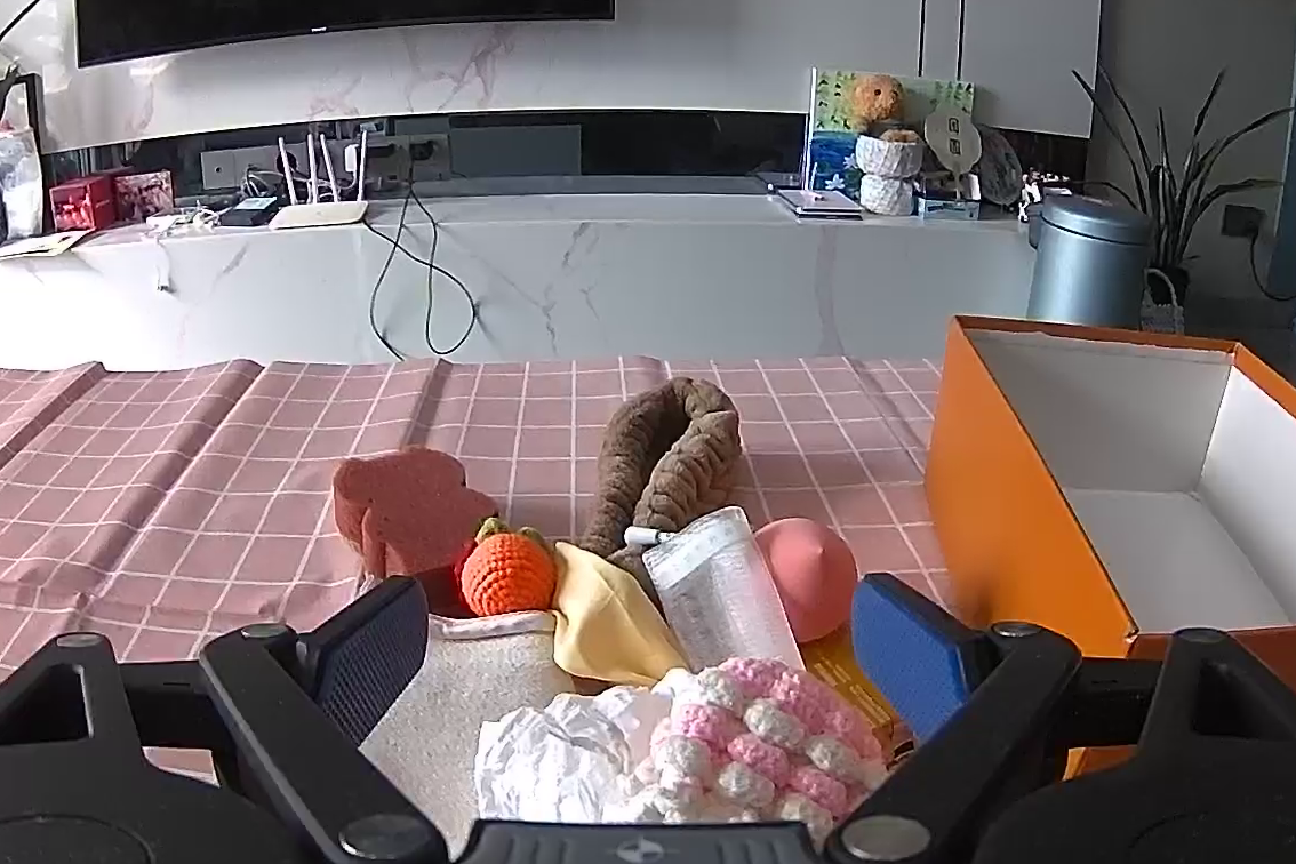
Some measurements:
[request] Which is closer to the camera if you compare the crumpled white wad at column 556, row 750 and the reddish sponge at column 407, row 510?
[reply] crumpled white wad
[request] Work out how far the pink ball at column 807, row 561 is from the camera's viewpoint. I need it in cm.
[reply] 33.1
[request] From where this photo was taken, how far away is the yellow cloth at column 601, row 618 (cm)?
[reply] 34.2
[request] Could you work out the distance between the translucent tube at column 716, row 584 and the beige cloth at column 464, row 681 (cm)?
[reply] 11.3
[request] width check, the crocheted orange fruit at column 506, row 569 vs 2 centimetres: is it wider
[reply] Yes
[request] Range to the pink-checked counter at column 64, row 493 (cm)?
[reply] 49.1
